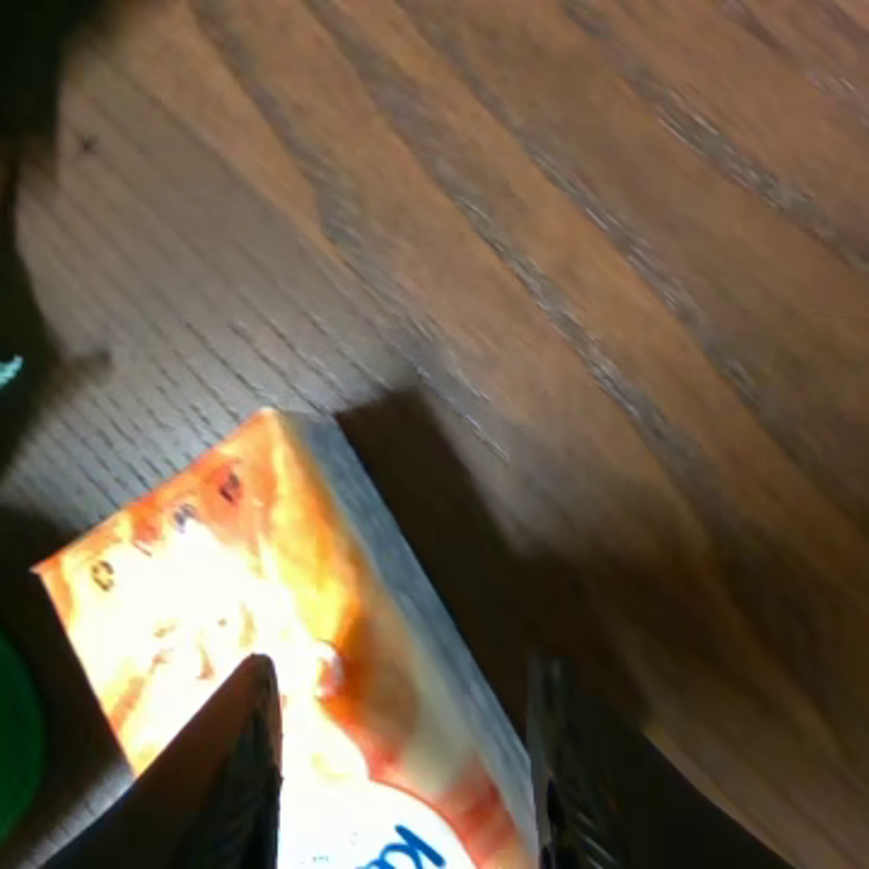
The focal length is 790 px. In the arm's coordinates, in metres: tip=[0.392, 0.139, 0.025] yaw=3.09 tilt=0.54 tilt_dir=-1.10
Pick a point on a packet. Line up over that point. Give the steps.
Packet: at (252, 563)
Where the gripper would land: (403, 697)
Gap right in the picture ≈ -0.022 m
Gap up in the picture ≈ 0.017 m
Picture right, in the arm's axes = (cos(yaw), sin(yaw)) = (cos(3.09), sin(3.09)) = (-0.999, 0.052)
Picture up, in the arm's axes = (-sin(yaw), cos(yaw)) = (-0.052, -0.999)
Move = gap right × picture right + gap up × picture up = -0.022 × (-0.999, 0.052) + 0.017 × (-0.052, -0.999) = (0.021, -0.018) m
New position = tip + move = (0.392, 0.139) + (0.021, -0.018) = (0.413, 0.121) m
Distance to move = √(0.021² + (-0.018)²) = 0.028 m
Lined up already (within 0.02 m)? 0.028 ≥ 0.02, so no
